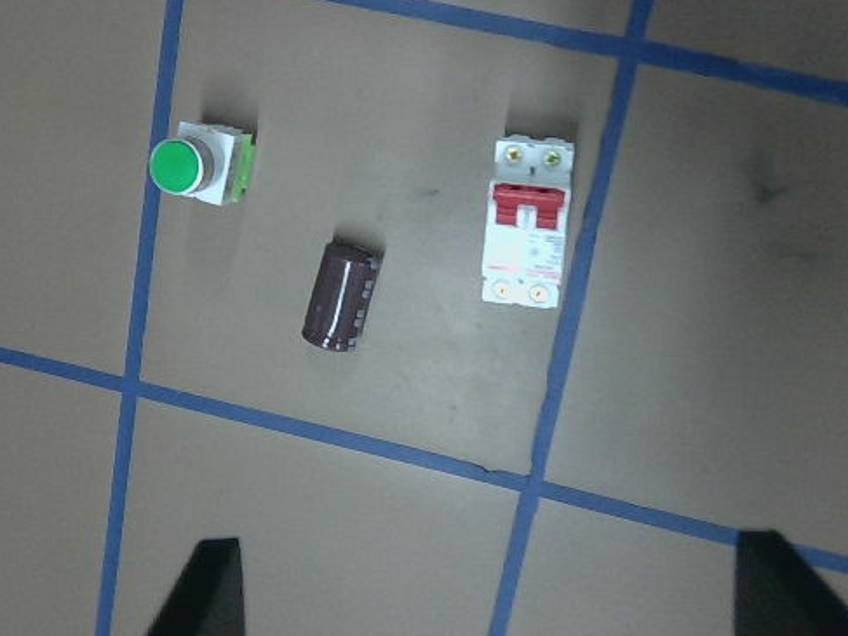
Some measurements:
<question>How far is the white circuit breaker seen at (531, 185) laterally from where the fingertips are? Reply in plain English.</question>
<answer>I'd say 4.2 cm to the right.</answer>
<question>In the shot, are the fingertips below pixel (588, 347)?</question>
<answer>Yes.</answer>
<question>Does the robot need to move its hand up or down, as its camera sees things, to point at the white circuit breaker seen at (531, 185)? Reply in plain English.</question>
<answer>Needs to go up.</answer>
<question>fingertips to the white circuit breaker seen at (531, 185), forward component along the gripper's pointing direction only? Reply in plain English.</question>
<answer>23.7 cm in the pointing direction.</answer>
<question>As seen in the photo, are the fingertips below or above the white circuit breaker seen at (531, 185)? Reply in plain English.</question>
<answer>The fingertips appear below the white circuit breaker seen at (531, 185) in the photo.</answer>
